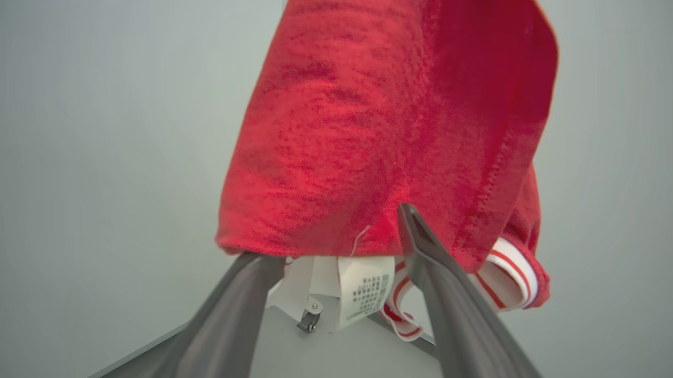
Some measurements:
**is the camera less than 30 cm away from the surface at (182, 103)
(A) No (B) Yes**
(A) No

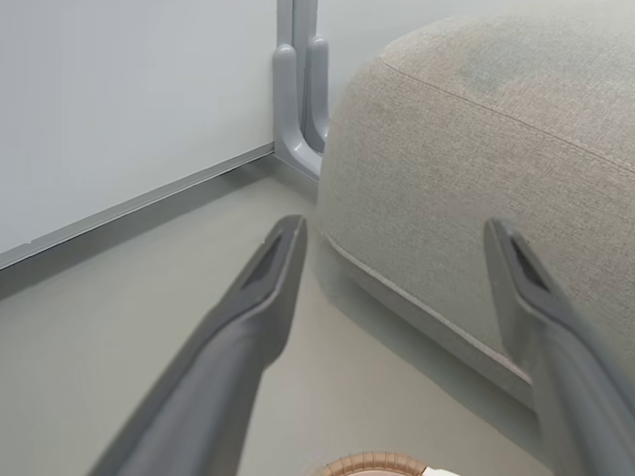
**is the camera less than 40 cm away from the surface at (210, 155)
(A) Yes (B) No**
(B) No

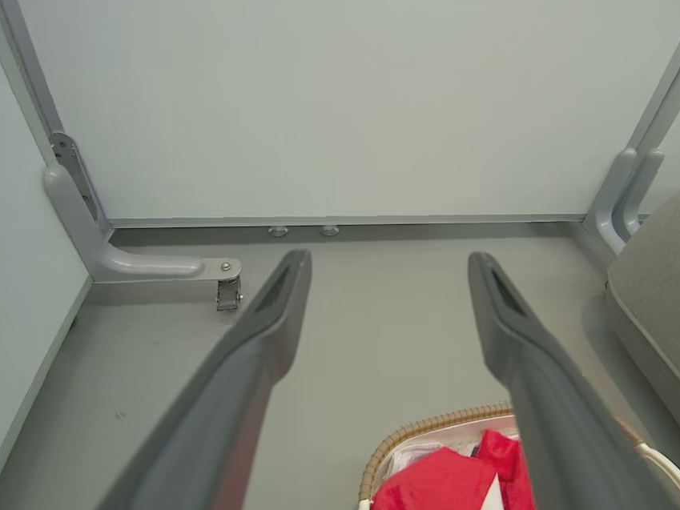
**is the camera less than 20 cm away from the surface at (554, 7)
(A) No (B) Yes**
(A) No

